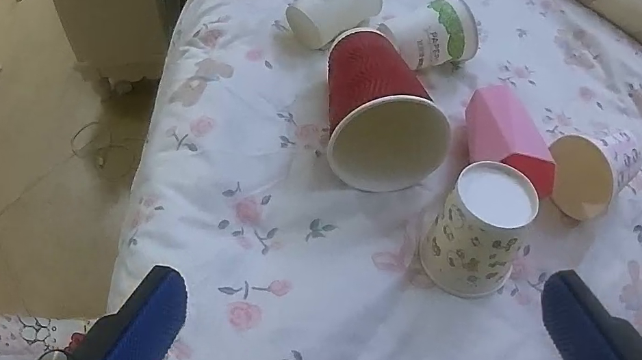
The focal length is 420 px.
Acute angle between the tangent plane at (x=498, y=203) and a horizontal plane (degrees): 6
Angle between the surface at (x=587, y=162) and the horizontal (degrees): 86
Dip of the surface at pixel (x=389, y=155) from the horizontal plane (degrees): 78
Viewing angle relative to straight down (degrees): 36
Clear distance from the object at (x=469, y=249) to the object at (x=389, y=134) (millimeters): 36
